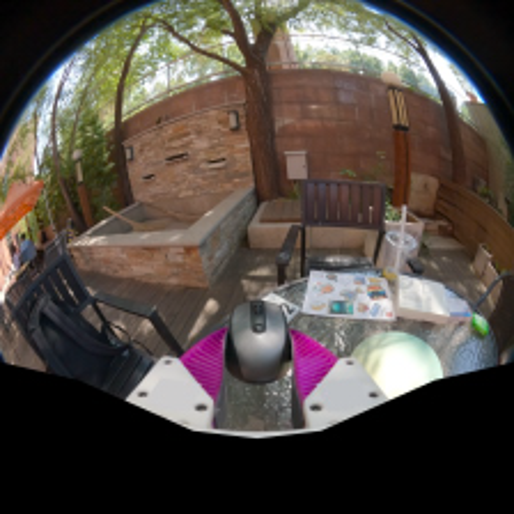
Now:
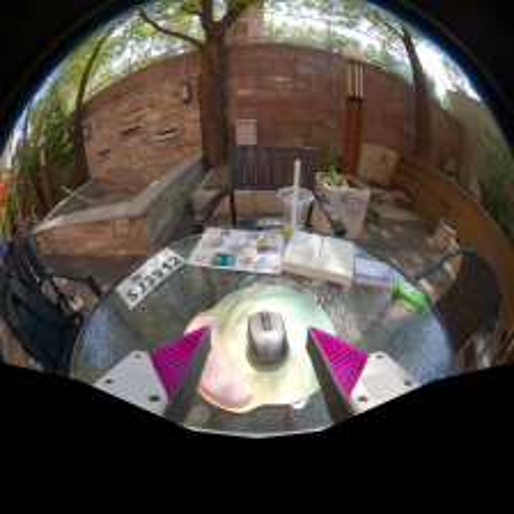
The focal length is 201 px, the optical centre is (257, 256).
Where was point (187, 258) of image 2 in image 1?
[300, 305]
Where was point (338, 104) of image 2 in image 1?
[381, 132]
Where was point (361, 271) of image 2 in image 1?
[452, 310]
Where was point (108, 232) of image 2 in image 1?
[160, 260]
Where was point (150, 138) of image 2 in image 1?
[198, 166]
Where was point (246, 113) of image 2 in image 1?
[295, 144]
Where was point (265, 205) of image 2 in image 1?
[321, 239]
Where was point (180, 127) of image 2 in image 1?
[230, 156]
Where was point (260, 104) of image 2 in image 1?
[308, 134]
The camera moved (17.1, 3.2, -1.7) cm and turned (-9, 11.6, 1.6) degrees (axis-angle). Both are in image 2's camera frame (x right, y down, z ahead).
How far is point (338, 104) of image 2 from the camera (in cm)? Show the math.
In image 1: (381, 132)
Lens distortion: too large to triangulate
Estimated depth ≈ 230.3 cm
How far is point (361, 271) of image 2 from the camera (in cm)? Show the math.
In image 1: (452, 310)
Lens distortion: too large to triangulate
Estimated depth ≈ 39.0 cm
